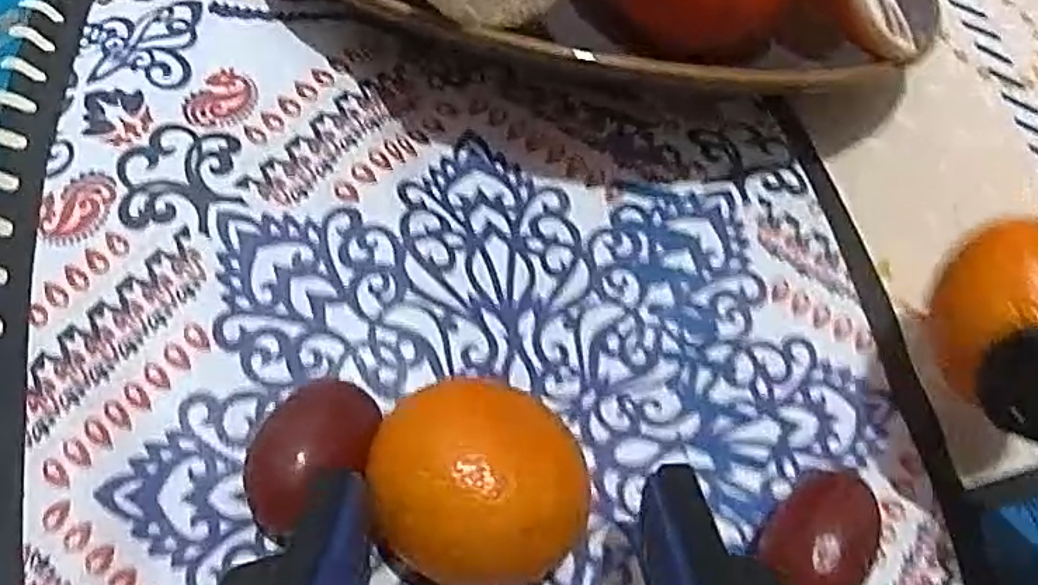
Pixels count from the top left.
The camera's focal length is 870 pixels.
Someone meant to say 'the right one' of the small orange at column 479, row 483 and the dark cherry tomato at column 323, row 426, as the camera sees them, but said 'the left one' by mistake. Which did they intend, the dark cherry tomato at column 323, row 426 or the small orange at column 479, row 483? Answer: the small orange
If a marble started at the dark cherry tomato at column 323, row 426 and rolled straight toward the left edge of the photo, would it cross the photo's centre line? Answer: no
